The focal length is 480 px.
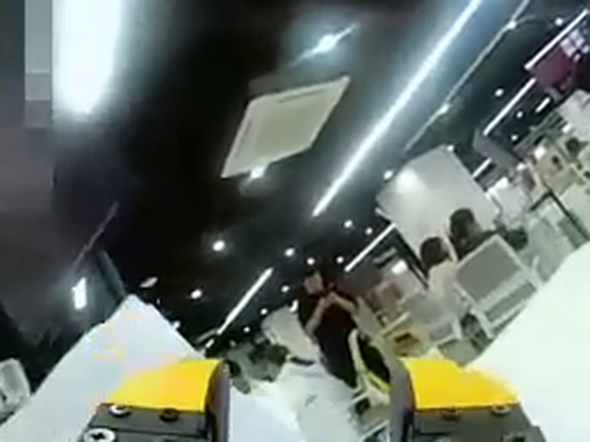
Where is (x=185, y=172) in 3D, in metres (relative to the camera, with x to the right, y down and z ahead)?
(-0.819, -0.355, 3.524)

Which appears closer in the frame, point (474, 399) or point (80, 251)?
point (474, 399)

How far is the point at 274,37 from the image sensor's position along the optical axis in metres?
2.87

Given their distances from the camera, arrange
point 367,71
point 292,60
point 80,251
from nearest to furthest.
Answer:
1. point 80,251
2. point 292,60
3. point 367,71

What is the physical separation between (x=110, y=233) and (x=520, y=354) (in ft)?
2.18

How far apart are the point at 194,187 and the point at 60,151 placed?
2995 millimetres

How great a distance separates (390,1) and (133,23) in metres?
1.84

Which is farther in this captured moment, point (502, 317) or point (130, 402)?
point (502, 317)

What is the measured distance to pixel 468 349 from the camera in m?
3.43

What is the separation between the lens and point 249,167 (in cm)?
379.4

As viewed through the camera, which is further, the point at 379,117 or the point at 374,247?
the point at 374,247

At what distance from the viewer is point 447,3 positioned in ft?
11.19

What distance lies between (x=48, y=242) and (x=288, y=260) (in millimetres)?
4626

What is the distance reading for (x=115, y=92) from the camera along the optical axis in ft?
8.46

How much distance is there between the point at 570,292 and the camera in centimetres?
69.5

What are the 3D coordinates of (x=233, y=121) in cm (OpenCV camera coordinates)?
(-43.9, -69.7, 333.9)

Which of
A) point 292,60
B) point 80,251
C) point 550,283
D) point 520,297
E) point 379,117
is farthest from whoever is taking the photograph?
point 379,117

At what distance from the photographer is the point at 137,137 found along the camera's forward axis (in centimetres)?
296.6

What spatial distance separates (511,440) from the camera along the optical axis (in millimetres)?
76

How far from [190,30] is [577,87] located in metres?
2.41

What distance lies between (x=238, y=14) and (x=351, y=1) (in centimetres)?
83.7

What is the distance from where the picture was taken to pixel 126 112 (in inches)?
107.85

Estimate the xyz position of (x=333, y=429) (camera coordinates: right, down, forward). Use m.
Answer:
(0.155, 0.885, 1.887)
